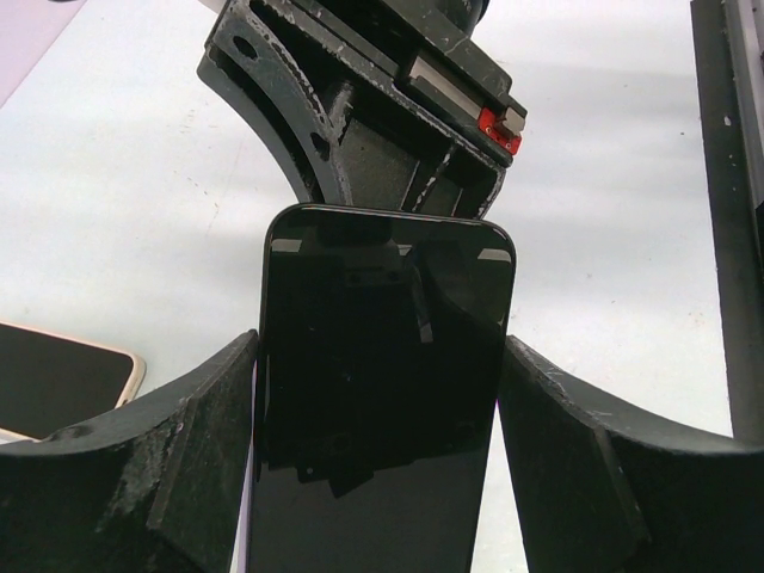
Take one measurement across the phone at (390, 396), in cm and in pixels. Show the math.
Physical span ≈ 7.2 cm
Opposite edges: (256, 386), (495, 404)
Apparent span = √((495 − 256)² + (404 − 386)²) = 240 px
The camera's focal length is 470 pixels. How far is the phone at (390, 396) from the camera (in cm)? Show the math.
Depth = focal length × physical span ÷ apparent span = 470 × 7.2 ÷ 240 = 14.1 cm
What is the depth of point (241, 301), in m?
0.358
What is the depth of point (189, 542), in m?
0.091
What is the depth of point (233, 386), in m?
0.116
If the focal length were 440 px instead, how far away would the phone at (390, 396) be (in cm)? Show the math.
Depth = focal length × physical span ÷ apparent span = 440 × 7.2 ÷ 240 = 13.2 cm
